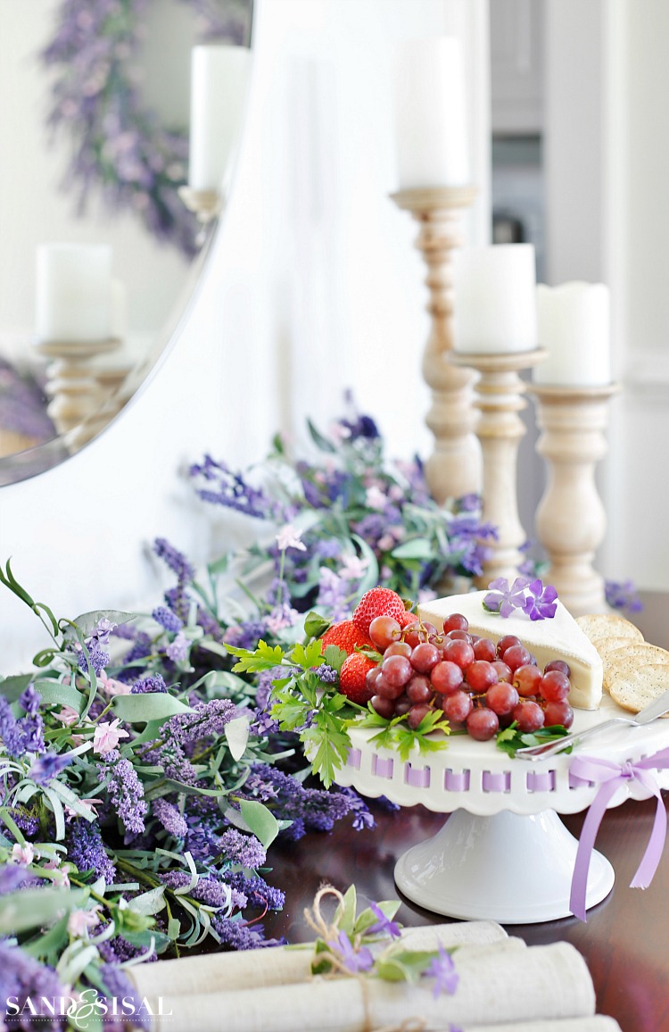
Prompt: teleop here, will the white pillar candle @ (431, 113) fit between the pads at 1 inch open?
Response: No

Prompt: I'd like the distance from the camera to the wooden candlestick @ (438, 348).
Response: 69.0 inches or so.

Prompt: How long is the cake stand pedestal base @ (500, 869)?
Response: I'd put the cake stand pedestal base @ (500, 869) at 5.6 inches.

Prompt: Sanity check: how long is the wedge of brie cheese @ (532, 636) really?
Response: Approximately 4.8 inches.

